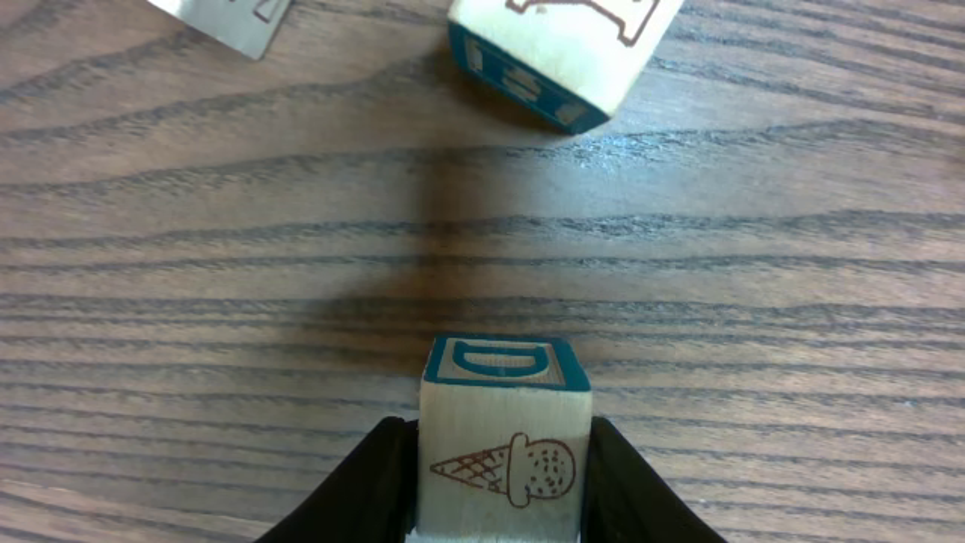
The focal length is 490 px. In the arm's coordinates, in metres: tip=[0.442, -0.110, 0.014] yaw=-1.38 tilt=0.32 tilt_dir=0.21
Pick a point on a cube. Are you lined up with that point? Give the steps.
Cube: pixel (504, 397)
Going straight down, the gripper lands at: (480, 446)
Gap right in the image ≈ 0.004 m
Gap up in the image ≈ 0.015 m
Image right, in the arm's axes = (cos(yaw), sin(yaw)) = (cos(-1.38), sin(-1.38)) = (0.190, -0.982)
Image up, in the arm's axes = (-sin(yaw), cos(yaw)) = (0.982, 0.190)
Move = gap right · image right + gap up · image up = 0.004 · (0.190, -0.982) + 0.015 · (0.982, 0.190) = (0.015, -0.001) m
Target = tip + move = (0.442, -0.110) + (0.015, -0.001) = (0.457, -0.111) m
Distance to move = √(0.015² + (-0.001)²) = 0.015 m
Lined up (within 0.02 m)? 0.015 < 0.02, so yes
